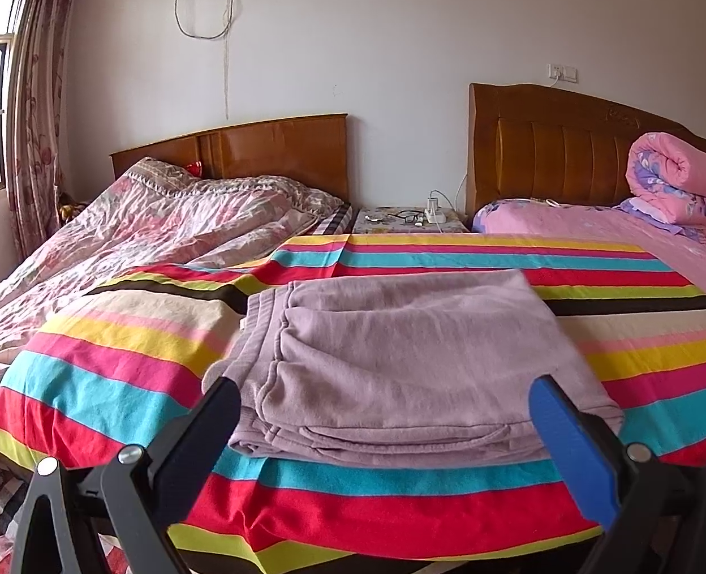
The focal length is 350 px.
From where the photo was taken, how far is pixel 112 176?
71.14 inches

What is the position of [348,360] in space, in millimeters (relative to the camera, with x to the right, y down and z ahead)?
(-4, 60, 283)

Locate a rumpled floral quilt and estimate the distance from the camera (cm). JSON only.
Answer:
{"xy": [120, 250], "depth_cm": 121.0}

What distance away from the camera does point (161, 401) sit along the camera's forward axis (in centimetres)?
28.9

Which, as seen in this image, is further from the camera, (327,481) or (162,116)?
(162,116)

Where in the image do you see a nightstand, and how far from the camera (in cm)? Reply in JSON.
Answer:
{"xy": [410, 221], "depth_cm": 153.8}

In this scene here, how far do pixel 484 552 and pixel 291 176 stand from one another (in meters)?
1.760

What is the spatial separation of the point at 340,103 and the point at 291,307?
1.556m

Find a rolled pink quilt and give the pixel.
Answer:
(687, 187)

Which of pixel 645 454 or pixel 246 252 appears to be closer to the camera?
pixel 645 454

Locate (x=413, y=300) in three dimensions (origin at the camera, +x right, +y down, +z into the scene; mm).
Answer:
(64, 14, 371)

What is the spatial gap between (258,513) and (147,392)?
0.585ft

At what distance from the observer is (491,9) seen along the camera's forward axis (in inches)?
50.46

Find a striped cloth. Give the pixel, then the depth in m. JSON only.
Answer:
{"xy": [120, 363], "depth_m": 0.331}

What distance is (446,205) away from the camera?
1.729 m

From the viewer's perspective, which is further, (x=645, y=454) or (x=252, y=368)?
(x=252, y=368)

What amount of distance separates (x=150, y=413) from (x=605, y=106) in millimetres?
2169

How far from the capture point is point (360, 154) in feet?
5.561

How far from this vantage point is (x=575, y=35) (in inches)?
49.52

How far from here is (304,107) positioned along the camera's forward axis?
1.611 metres

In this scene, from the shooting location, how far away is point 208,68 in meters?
1.526
